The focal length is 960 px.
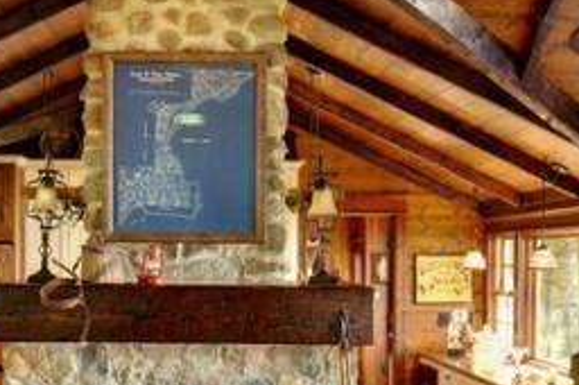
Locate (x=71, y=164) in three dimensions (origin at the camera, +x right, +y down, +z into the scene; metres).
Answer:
(-1.94, -0.26, 8.45)

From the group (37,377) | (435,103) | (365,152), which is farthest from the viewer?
(365,152)

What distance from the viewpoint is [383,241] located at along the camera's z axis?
10.00 metres

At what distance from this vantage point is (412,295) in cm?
936

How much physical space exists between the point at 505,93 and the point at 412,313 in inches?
161

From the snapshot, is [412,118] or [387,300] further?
[387,300]

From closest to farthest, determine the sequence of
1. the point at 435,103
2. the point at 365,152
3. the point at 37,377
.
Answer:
the point at 37,377, the point at 435,103, the point at 365,152

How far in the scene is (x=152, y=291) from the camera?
183 inches

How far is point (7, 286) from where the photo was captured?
4.69 m

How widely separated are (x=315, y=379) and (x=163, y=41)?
1904mm

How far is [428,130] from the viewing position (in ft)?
26.1

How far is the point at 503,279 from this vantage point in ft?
29.9

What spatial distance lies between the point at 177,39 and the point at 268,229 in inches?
42.9

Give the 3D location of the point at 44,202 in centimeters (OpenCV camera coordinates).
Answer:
(-133, 5, 513)

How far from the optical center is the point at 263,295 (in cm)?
471

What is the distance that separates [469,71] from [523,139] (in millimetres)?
1592

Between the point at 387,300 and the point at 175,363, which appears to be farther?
the point at 387,300

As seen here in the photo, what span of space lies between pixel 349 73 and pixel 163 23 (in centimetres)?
225

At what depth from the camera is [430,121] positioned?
23.4 ft

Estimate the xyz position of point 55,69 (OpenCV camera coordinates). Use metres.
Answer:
(-1.77, -0.93, 7.23)

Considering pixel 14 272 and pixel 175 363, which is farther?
pixel 14 272

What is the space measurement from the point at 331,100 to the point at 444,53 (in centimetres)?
266

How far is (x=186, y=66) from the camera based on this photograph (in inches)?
197
